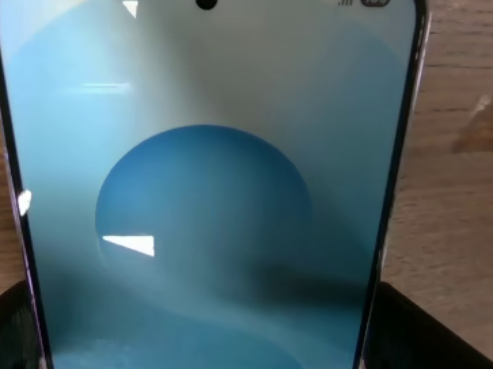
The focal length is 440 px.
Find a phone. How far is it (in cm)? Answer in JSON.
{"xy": [205, 79], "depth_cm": 6.7}
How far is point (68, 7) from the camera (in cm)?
6.2
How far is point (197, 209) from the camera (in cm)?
7.5
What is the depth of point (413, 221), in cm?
12.8
